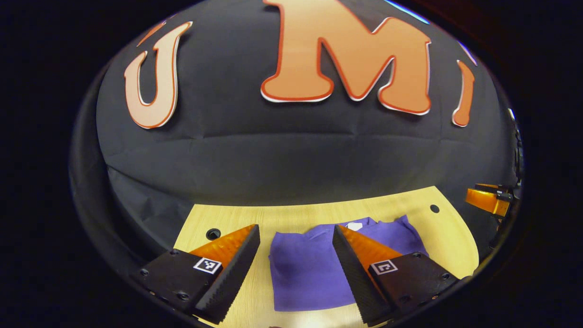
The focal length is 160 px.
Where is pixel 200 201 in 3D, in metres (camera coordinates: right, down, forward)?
(-0.363, 0.166, 0.507)

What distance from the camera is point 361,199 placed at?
1.736 feet

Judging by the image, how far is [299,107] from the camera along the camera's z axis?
270 millimetres

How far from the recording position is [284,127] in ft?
0.988

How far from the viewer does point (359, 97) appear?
241mm

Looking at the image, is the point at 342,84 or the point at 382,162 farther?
the point at 382,162

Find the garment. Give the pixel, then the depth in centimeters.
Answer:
(305,270), 30.1 centimeters

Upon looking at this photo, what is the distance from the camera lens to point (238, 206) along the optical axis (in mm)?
524

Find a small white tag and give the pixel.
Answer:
[354, 226]

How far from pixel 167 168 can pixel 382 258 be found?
22.20 inches

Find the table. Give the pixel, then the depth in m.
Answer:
(238,218), 0.486 m

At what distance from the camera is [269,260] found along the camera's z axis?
342 millimetres

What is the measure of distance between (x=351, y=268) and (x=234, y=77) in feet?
1.120

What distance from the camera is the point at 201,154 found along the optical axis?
347mm

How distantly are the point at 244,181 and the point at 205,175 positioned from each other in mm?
122

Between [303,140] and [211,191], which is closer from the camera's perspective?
[303,140]

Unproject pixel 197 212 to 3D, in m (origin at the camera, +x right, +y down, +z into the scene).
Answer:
(-0.381, 0.219, 0.501)

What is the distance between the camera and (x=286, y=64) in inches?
8.17

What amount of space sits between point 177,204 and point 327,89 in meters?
0.735
